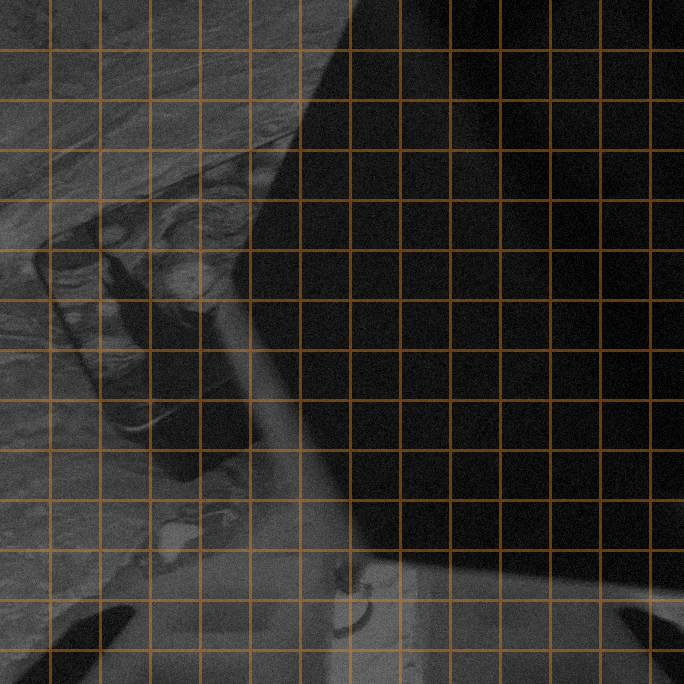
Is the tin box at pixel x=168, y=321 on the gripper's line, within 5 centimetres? No.
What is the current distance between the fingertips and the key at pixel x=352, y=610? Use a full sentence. The key at pixel x=352, y=610 is located 19.2 centimetres from the end effector's fingertips.
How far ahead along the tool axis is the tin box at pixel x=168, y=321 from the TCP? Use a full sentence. Along the tool axis, the tin box at pixel x=168, y=321 sits beyond the tool tip by 16.8 centimetres.
